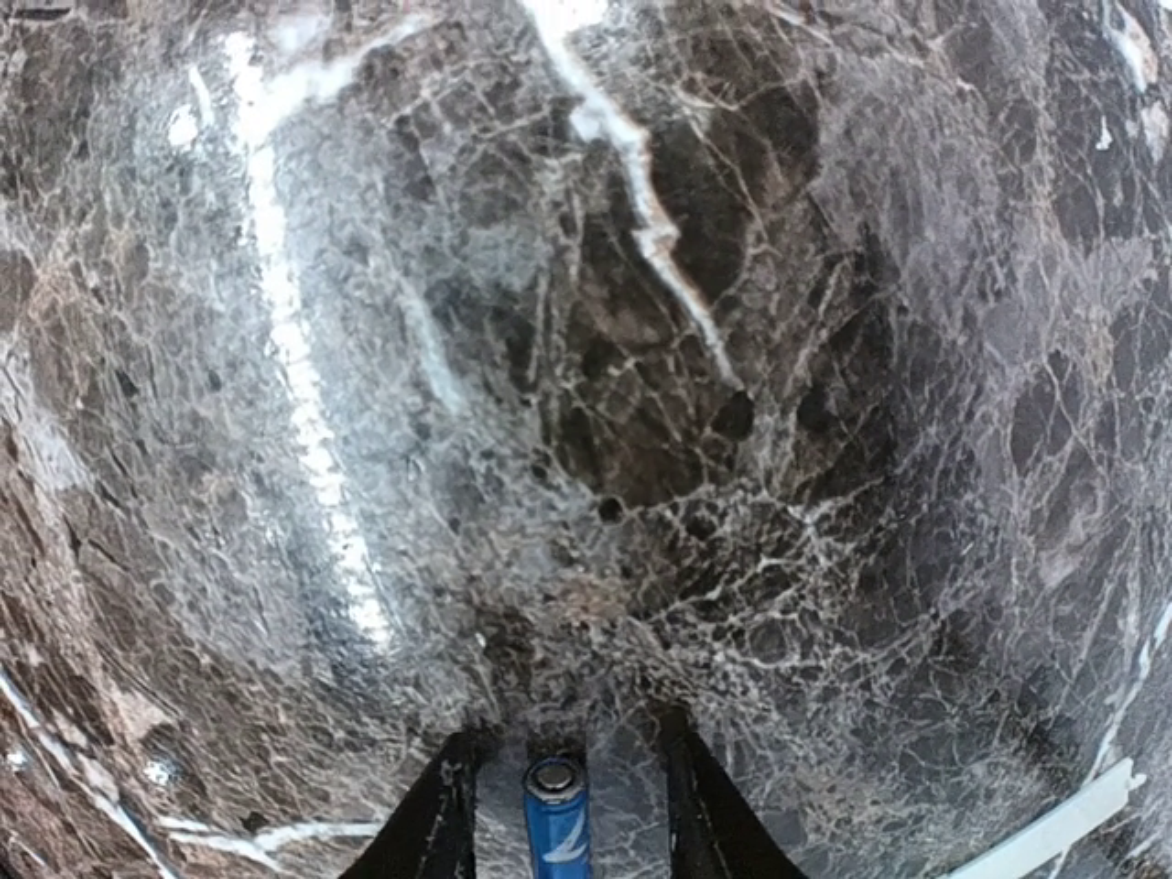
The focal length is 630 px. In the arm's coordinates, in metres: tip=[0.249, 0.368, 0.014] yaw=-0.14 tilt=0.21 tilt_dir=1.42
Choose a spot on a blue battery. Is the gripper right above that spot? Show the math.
Blue battery: at (555, 821)
Spot straight below the gripper: (571, 759)
Offset right in the picture ≈ -0.003 m
Offset up in the picture ≈ -0.009 m
Picture right, in the arm's axes = (cos(yaw), sin(yaw)) = (cos(-0.14), sin(-0.14)) = (0.990, -0.140)
Picture up, in the arm's axes = (-sin(yaw), cos(yaw)) = (0.140, 0.990)
Move = offset right · picture right + offset up · picture up = -0.003 · (0.990, -0.140) + (-0.009) · (0.140, 0.990) = (-0.004, -0.008) m
Target = tip + move = (0.249, 0.368) + (-0.004, -0.008) = (0.245, 0.360) m
Length of the move = √((-0.004)² + (-0.008)²) = 0.009 m
Lined up (within 0.02 m)? 0.009 < 0.02, so yes
